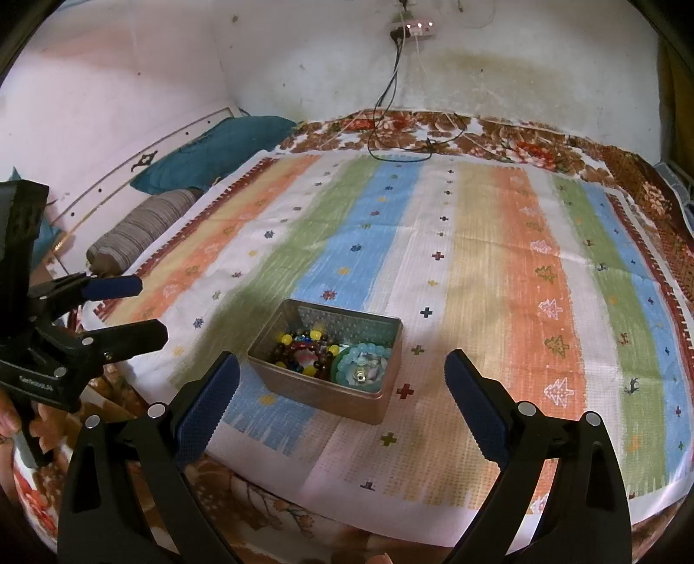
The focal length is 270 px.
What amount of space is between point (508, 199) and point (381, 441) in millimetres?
549

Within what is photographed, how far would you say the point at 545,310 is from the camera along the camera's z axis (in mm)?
301

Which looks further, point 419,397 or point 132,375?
point 132,375

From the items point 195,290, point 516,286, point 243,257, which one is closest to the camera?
point 516,286

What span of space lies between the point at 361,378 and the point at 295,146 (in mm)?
948

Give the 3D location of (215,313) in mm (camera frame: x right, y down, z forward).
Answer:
(-208, 47, 388)

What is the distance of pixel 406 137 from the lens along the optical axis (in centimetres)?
82.4

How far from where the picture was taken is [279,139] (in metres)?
0.982

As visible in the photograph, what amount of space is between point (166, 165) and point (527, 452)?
1168 mm

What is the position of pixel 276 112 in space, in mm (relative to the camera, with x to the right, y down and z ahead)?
(-343, -848, 1091)

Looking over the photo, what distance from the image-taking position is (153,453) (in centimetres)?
4.5

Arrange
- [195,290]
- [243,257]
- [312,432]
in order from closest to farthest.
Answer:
[312,432] → [195,290] → [243,257]

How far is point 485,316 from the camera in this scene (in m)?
0.315

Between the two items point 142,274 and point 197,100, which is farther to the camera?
point 197,100

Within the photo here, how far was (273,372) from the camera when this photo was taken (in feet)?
0.786

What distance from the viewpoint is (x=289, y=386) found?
248 mm

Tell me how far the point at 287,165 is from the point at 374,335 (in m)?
0.736

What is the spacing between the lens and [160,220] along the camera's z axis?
24.86 inches

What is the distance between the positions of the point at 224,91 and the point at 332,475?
5.196 ft

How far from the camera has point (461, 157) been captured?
685mm

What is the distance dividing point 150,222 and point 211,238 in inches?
10.62

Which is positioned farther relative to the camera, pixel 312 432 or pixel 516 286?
pixel 516 286

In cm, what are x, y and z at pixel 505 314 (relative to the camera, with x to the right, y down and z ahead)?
(21.4, 4.1, 31.1)
